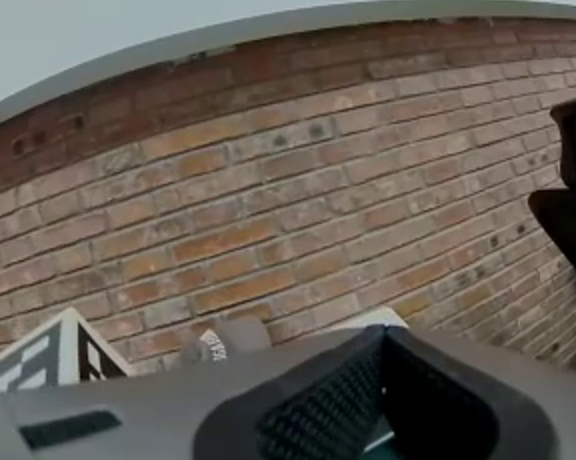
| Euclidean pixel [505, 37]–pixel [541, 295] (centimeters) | 85.8 |
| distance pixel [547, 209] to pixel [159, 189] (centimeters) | 83.7 |
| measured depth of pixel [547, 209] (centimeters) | 46.0 |
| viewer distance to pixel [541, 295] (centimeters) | 74.4 |
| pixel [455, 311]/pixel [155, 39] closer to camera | pixel [155, 39] |
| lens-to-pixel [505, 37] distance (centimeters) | 64.5 |
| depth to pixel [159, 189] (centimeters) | 69.0 |
